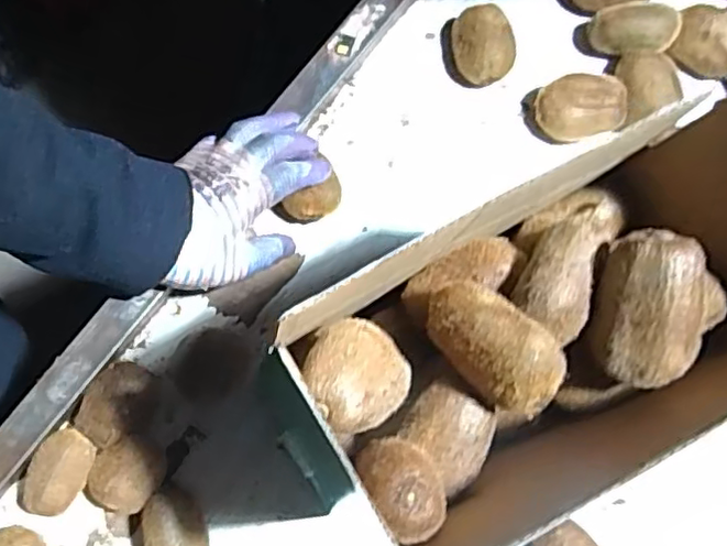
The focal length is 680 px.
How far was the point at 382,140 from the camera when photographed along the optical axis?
59.3 cm

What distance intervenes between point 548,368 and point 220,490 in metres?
0.270

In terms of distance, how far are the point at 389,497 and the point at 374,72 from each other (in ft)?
1.349

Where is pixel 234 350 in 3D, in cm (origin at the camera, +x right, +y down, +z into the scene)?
(-9.9, 5.9, 50.1)

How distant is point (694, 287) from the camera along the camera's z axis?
36.0 centimetres

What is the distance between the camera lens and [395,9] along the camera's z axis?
23.48 inches

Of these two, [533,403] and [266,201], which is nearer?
[533,403]

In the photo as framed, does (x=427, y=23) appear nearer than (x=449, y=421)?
No

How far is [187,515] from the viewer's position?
45.6 cm

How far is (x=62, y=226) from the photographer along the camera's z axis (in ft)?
1.317

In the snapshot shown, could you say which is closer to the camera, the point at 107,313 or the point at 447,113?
the point at 107,313

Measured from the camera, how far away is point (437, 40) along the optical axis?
629 mm

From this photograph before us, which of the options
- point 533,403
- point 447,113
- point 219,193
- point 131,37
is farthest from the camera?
point 131,37

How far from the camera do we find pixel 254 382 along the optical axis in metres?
0.499

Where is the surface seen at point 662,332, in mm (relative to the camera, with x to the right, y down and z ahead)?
(138, 31, 359)

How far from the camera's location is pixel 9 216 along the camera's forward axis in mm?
380

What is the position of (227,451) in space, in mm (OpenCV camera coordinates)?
(-104, 135, 495)

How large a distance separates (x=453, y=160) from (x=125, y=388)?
32.6 centimetres

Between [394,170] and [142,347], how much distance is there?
25.3 cm

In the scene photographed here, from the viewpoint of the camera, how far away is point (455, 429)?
36.4 cm

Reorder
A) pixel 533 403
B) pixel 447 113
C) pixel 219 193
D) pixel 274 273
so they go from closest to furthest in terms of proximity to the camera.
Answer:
pixel 533 403
pixel 219 193
pixel 274 273
pixel 447 113

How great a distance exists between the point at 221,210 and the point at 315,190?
89mm

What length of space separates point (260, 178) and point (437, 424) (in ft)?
0.720
